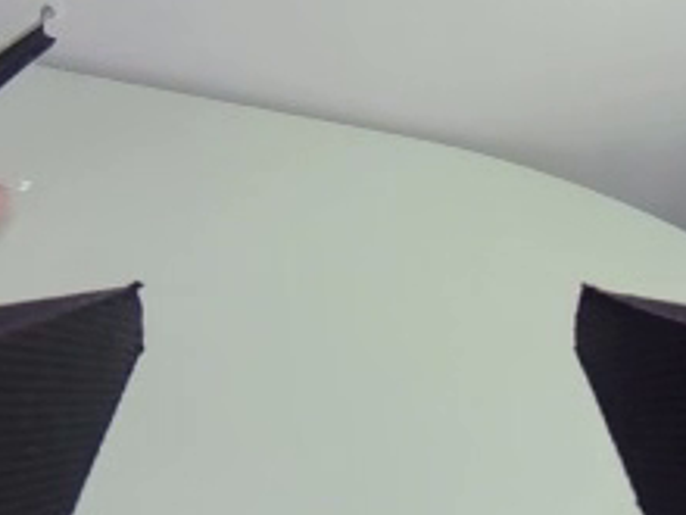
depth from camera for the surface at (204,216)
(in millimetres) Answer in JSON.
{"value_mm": 575}
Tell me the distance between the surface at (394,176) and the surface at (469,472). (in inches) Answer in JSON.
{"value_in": 14.7}
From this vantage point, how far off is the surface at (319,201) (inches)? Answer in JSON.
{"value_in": 24.9}
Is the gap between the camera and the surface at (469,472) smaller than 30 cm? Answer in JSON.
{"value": false}
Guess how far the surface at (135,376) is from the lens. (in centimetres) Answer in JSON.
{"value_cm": 41.0}
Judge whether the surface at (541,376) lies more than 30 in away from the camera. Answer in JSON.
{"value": false}
